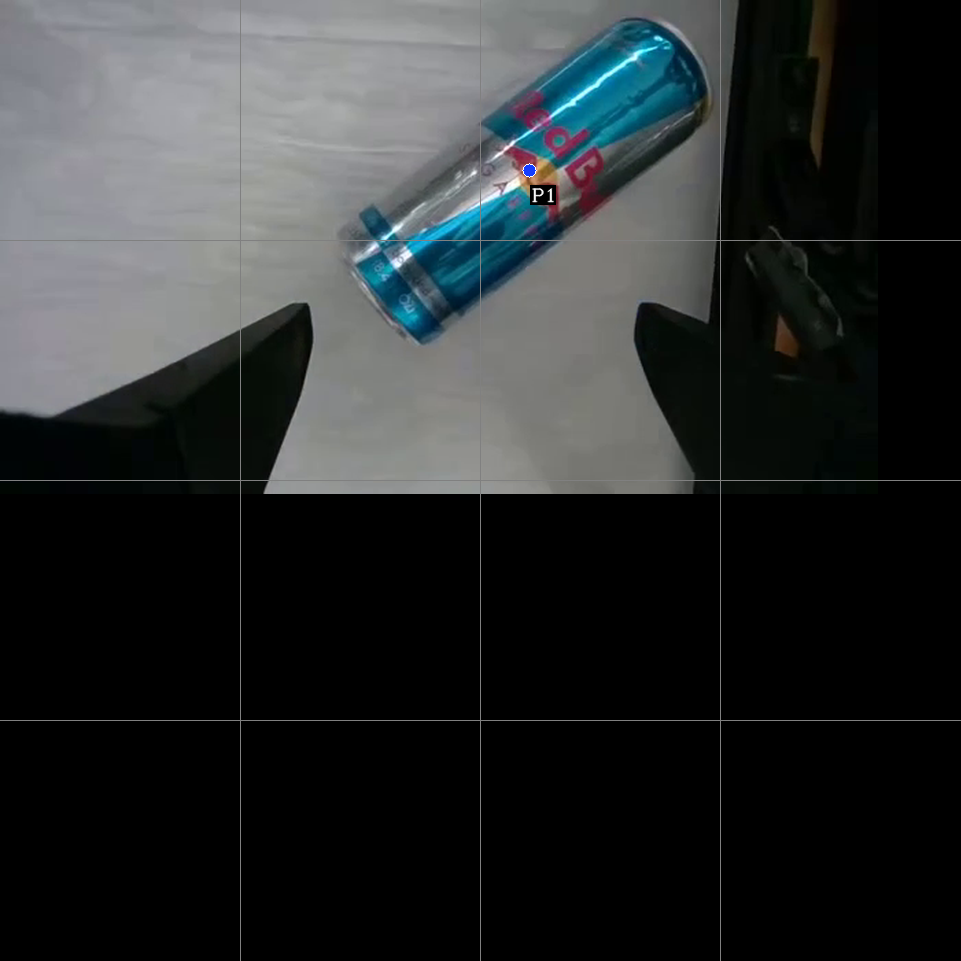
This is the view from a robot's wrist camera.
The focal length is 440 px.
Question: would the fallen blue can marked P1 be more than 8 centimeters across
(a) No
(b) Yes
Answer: a

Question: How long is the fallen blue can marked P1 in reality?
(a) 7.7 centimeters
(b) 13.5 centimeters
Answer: b

